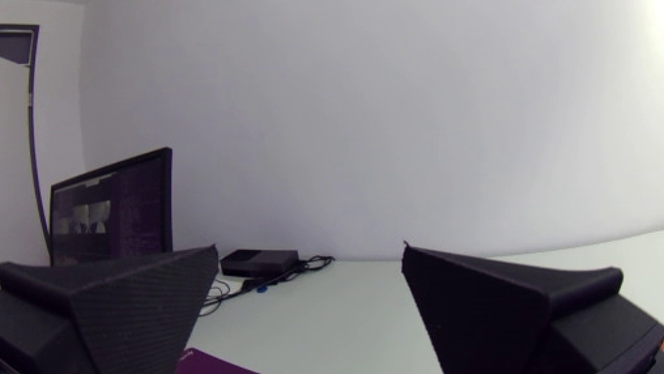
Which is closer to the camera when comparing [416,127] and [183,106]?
[416,127]

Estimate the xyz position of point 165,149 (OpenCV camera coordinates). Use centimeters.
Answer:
(-34.4, -7.6, 54.3)

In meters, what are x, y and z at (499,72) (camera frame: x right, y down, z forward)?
(0.462, -0.301, 0.669)

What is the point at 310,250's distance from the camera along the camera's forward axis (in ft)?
3.263

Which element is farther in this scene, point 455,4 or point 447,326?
point 455,4

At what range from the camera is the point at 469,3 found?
0.653 m

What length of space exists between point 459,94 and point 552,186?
0.373m

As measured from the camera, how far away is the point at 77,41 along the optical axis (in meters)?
1.490

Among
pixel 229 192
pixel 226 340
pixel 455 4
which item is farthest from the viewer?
pixel 229 192

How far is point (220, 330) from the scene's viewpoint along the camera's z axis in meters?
0.584

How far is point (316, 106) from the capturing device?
0.889 m

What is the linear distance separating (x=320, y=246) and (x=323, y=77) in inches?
21.32

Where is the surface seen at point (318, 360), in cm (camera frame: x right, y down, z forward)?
(-1.9, 31.1, 47.0)

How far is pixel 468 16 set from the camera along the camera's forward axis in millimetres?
665

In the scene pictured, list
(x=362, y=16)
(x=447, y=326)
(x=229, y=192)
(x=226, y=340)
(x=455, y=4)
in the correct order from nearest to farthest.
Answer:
(x=447, y=326)
(x=226, y=340)
(x=455, y=4)
(x=362, y=16)
(x=229, y=192)

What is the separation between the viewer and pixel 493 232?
757mm

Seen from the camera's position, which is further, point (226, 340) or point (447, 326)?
point (226, 340)

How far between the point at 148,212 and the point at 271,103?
1.849 ft

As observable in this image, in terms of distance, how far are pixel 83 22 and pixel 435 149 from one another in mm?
2687

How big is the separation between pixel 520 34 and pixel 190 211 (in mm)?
1388

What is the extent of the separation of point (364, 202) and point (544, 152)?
55.8 centimetres

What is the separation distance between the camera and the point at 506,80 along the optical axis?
667 mm

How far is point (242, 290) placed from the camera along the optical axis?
76.8cm
